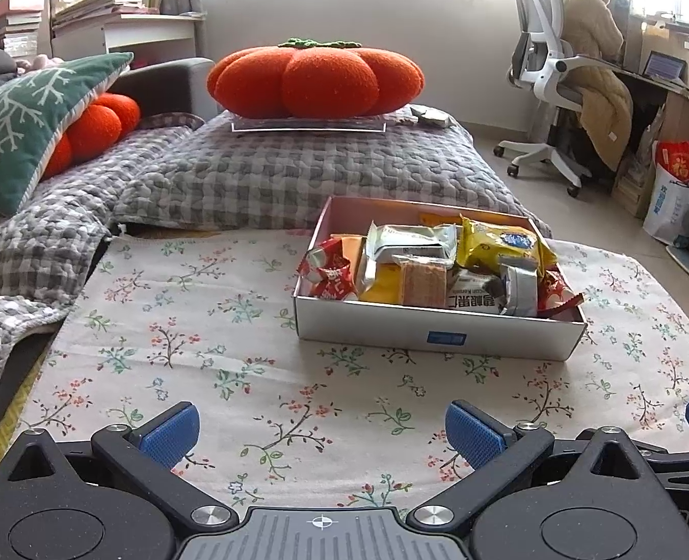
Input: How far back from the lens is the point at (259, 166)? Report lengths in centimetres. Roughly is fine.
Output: I'd estimate 47cm.
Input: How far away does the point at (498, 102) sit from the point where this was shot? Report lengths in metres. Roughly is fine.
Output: Its depth is about 2.12m.
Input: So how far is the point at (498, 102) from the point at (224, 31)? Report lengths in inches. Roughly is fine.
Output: roughly 67in
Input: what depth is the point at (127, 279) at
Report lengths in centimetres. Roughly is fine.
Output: Its depth is about 38cm.
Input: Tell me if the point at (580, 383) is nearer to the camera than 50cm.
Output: Yes.
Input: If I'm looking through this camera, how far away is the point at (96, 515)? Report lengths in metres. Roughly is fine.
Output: It's about 0.05m away.
